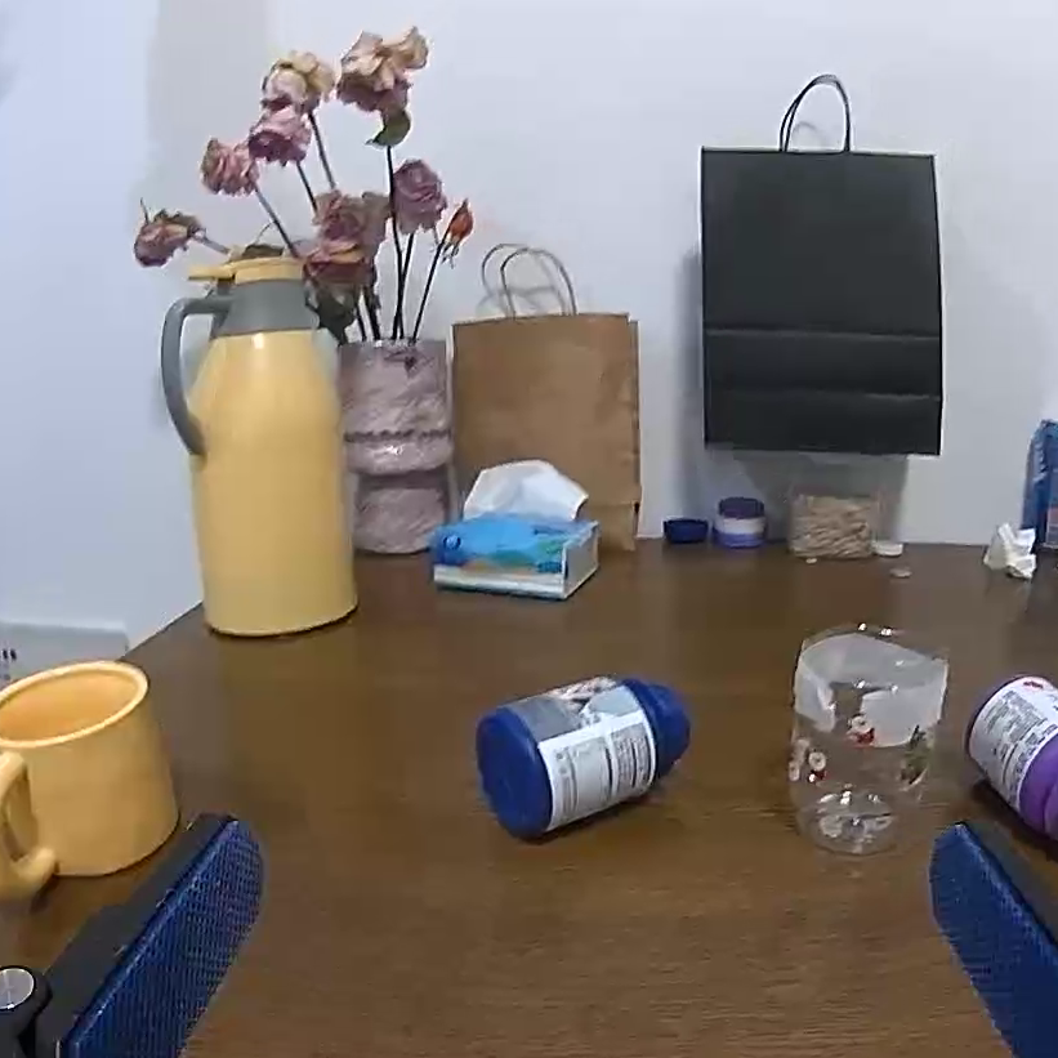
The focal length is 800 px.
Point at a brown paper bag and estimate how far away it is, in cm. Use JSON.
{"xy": [545, 388], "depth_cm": 84.8}
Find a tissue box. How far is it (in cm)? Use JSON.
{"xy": [487, 552], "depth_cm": 70.8}
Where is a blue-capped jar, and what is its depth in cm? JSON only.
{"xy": [567, 755], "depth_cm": 33.9}
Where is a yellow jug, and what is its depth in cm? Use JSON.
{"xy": [259, 423], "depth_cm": 56.8}
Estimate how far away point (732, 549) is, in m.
0.888
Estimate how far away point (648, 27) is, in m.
0.759
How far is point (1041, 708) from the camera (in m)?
0.346
